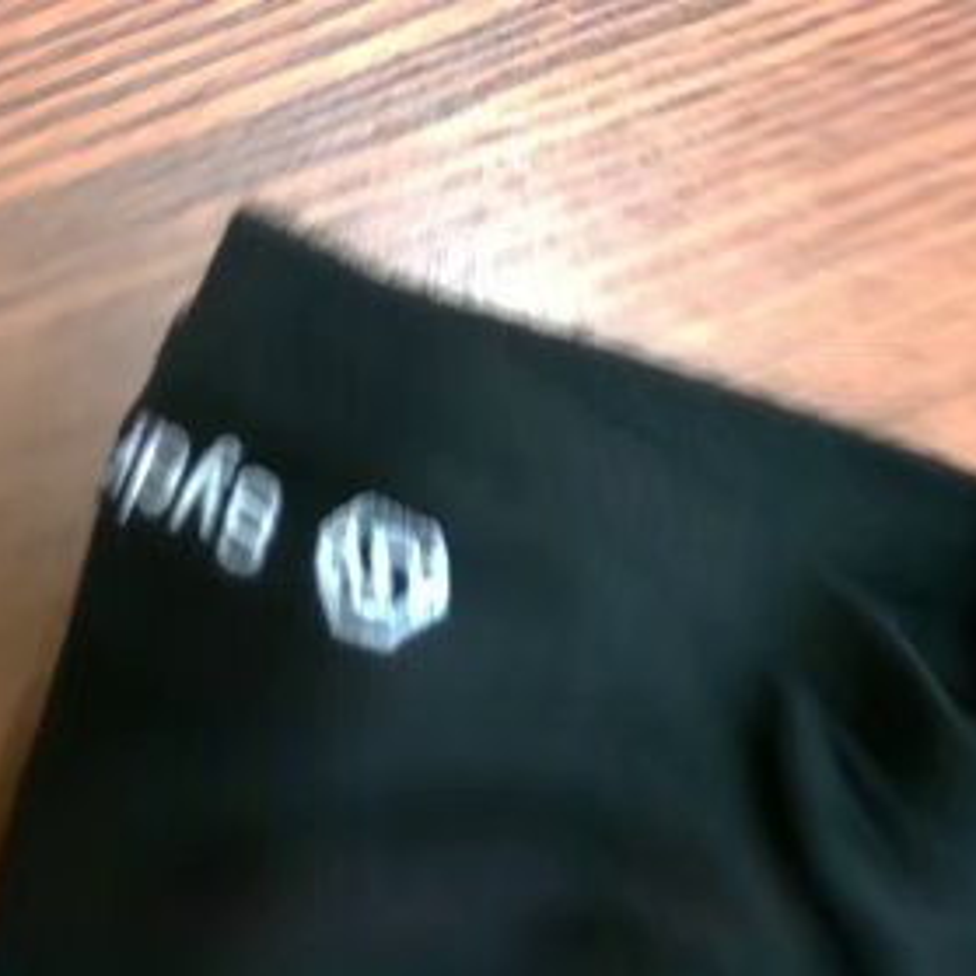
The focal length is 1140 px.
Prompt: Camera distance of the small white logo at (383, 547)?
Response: 0.154 metres

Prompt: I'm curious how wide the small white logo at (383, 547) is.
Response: 0.018 metres

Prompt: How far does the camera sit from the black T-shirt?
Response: 0.161 metres

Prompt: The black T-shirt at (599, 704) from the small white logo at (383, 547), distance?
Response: 0.038 metres

